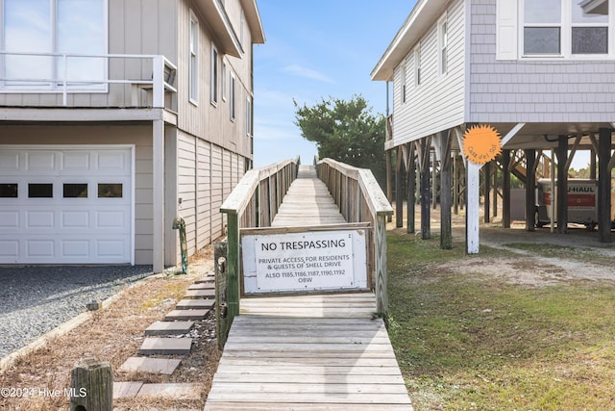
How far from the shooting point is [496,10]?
11.2m

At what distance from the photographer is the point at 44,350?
5.57m

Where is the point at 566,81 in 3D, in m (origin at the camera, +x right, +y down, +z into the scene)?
(5.45, -2.61, 11.48)

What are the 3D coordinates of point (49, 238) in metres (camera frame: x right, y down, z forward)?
(-5.21, 0.66, 11.03)

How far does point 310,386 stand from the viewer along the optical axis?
3.88m

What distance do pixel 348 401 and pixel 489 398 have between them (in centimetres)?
146

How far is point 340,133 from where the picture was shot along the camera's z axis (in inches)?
1503

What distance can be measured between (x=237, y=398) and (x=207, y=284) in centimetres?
475

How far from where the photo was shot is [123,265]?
1100 centimetres

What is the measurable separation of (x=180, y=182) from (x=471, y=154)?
6.14 m

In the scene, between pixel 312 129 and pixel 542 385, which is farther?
pixel 312 129

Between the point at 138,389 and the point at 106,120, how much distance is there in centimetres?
710

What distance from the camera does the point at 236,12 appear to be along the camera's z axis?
19.2 m

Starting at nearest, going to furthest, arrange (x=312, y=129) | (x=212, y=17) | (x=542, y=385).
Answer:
(x=542, y=385) → (x=212, y=17) → (x=312, y=129)

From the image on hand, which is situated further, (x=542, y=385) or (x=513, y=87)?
(x=513, y=87)

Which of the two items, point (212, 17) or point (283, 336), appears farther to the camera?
point (212, 17)

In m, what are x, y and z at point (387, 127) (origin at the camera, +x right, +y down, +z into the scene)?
(3.31, -3.21, 22.48)

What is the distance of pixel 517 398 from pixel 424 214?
1152cm

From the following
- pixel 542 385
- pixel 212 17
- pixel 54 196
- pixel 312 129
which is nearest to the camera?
pixel 542 385

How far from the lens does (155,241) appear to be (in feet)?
32.9

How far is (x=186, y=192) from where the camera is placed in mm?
11945

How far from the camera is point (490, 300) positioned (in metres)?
7.46

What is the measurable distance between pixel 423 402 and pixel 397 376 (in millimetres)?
592
